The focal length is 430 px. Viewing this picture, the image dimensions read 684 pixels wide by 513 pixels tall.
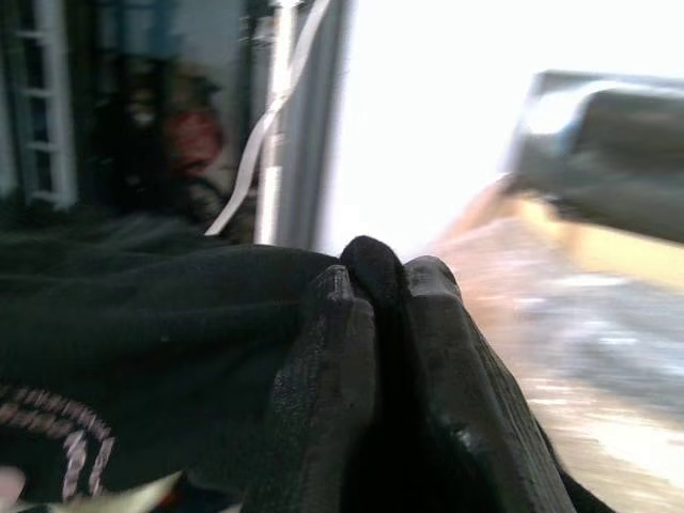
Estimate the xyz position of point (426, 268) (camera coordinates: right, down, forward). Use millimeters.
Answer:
(18, 4, 88)

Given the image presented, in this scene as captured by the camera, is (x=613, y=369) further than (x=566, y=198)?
No

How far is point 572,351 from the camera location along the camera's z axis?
260 mm

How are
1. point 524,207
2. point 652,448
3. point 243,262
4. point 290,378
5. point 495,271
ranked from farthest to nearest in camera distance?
point 524,207, point 495,271, point 652,448, point 243,262, point 290,378

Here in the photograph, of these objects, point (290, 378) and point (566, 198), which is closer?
point (290, 378)

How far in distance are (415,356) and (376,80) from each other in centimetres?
79.5

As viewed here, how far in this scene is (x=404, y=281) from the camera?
82 millimetres

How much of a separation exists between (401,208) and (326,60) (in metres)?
0.308

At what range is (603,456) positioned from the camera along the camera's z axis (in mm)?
234

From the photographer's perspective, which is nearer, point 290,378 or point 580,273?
point 290,378

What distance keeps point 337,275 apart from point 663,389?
9.80 inches

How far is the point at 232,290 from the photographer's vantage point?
0.383 feet

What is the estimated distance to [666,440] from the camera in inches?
8.86

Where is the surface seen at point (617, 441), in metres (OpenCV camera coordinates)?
(0.153, 0.106, 0.232)

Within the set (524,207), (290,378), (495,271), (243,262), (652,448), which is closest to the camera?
(290,378)

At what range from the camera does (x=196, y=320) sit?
115 millimetres

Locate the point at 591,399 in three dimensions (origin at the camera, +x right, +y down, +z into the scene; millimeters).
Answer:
(145, 86, 242)

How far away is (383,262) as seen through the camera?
0.087 meters

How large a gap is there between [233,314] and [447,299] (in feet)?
0.200

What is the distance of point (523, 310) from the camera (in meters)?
0.290

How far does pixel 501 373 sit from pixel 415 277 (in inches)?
1.01

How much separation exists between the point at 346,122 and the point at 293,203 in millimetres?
193

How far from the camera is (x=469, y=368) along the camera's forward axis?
0.198 ft
